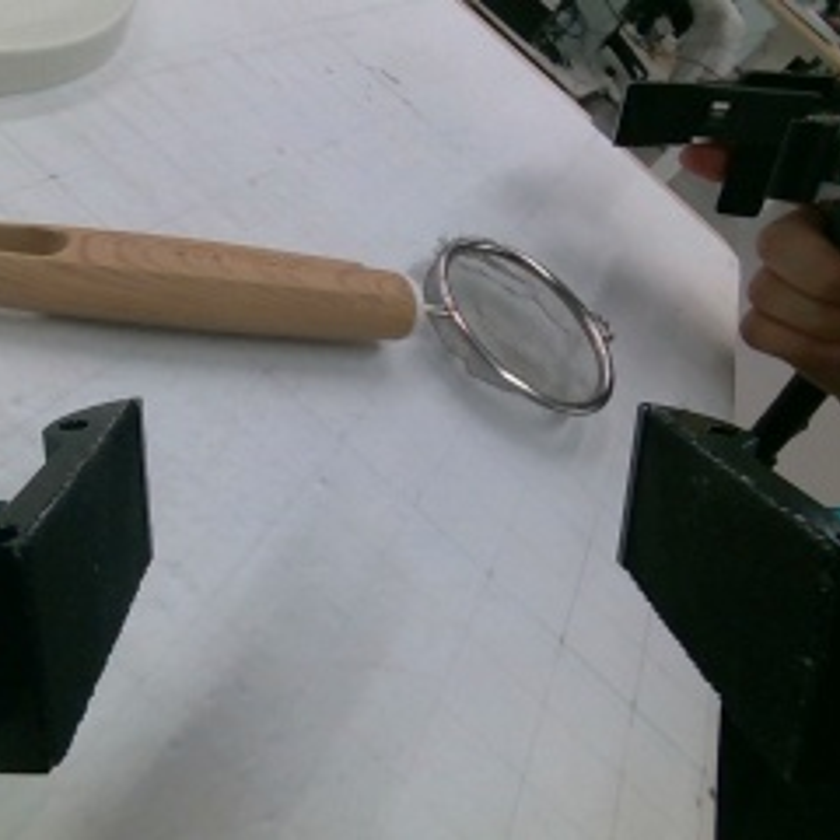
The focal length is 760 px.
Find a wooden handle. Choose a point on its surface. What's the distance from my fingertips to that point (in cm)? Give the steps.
Where the fingertips would meet: at (379, 470), depth ≈ 11.4 cm
Wooden handle: at (127, 278), depth ≈ 15.6 cm
Forward = object depth - fingertip depth = 15.6 - 11.4 = 4.2 cm
Right of the fingertips ≈ -4.8 cm
Down from the fingertips ≈ -3.7 cm
Total distance = sqrt(forward^2 + right^2 + down^2) = sqrt(4.2^2 + (-4.8)^2 + (-3.7)^2) = 7.4 cm
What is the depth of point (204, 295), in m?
0.167
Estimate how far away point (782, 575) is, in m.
0.072
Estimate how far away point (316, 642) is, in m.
0.147
